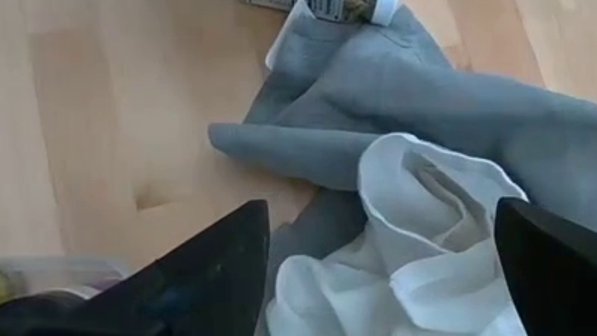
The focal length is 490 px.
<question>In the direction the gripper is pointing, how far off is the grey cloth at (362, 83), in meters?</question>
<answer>0.158 meters</answer>
